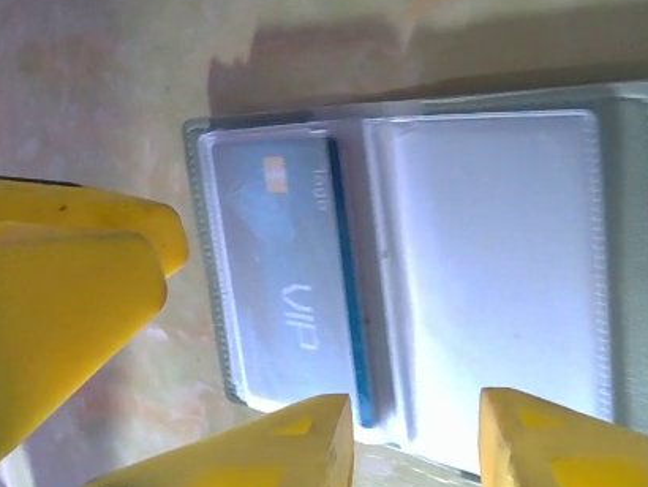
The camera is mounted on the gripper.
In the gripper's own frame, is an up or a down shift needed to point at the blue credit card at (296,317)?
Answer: down
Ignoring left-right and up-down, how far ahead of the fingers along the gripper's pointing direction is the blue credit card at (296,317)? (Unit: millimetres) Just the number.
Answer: 85
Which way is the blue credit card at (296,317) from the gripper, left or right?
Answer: left
